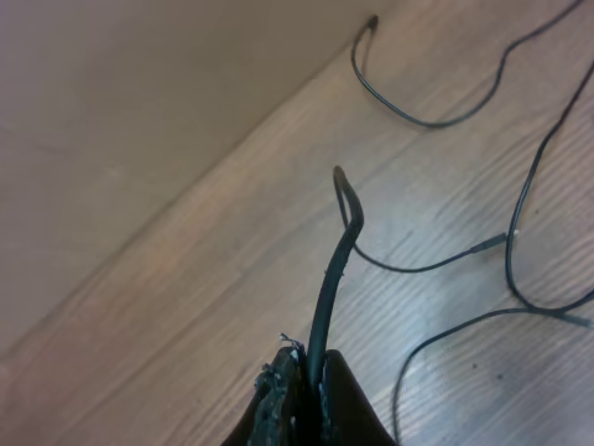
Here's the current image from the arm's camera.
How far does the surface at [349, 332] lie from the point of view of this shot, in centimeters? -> 47.1
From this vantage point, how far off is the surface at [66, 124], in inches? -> 16.4
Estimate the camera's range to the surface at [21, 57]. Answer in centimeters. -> 34.5
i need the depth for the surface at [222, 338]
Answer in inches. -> 20.8
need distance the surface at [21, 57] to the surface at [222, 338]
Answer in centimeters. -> 36.6
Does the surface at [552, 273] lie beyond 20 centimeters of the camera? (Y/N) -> Y.
